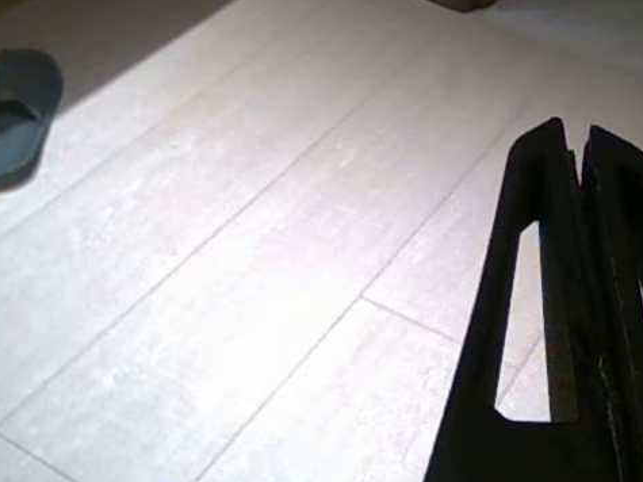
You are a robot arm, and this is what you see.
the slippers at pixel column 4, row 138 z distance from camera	46.7 inches
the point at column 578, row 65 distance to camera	49.5 inches
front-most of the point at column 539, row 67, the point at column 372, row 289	The point at column 372, row 289
